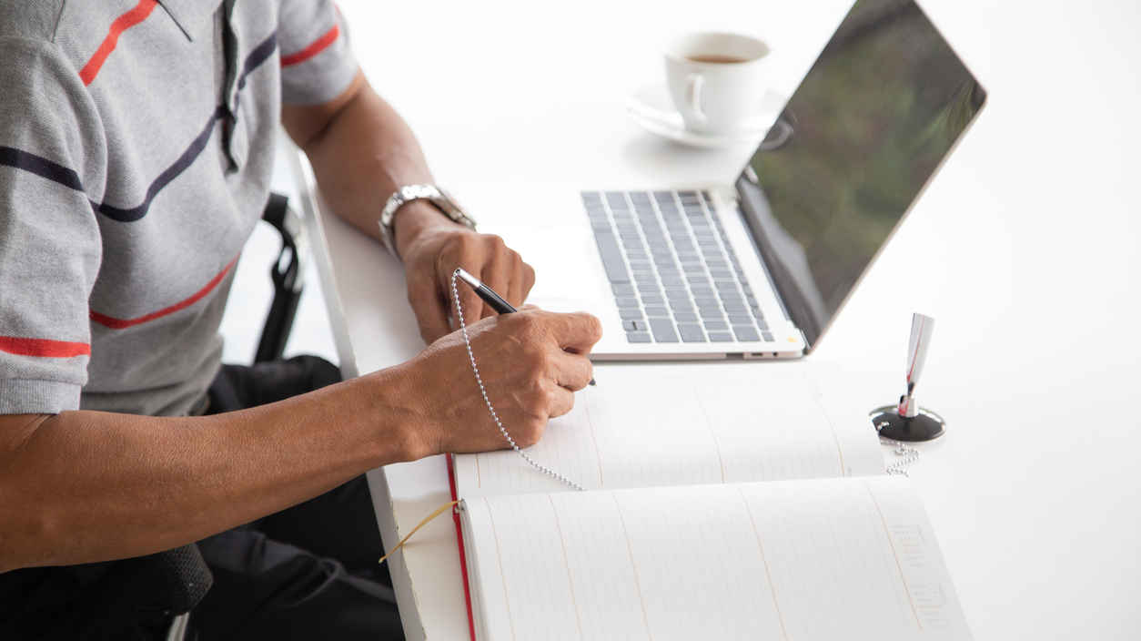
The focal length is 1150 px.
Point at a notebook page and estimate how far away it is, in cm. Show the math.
Location: (688, 434)
Opposite edges: (455, 458), (866, 417)
Size in the image = sqrt((866 - 455)**2 + (458 - 417)**2) = 413 px
Real size ~ 25.6 cm
Distance from the camera = focal length * real size / size in the image = 1150 * 25.6 / 413 = 71.3 cm
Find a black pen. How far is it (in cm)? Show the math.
Location: (489, 296)
Opposite edges: (455, 269), (593, 381)
Size in the image = sqrt((593 - 455)**2 + (381 - 269)**2) = 178 px
Real size ~ 11.4 cm
Distance from the camera = focal length * real size / size in the image = 1150 * 11.4 / 178 = 73.7 cm
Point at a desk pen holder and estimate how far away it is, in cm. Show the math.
Location: (908, 407)
Opposite edges: (905, 440), (922, 314)
Size in the image = sqrt((922 - 905)**2 + (440 - 314)**2) = 127 px
Real size ~ 8.4 cm
Distance from the camera = focal length * real size / size in the image = 1150 * 8.4 / 127 = 76.1 cm
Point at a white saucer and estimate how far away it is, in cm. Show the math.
Location: (674, 129)
Opposite edges: (627, 112), (772, 126)
Size in the image = sqrt((772 - 627)**2 + (126 - 112)**2) = 146 px
Real size ~ 14.2 cm
Distance from the camera = focal length * real size / size in the image = 1150 * 14.2 / 146 = 111.8 cm
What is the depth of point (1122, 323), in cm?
89.2
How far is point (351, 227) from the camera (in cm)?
94.8
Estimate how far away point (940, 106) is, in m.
0.775
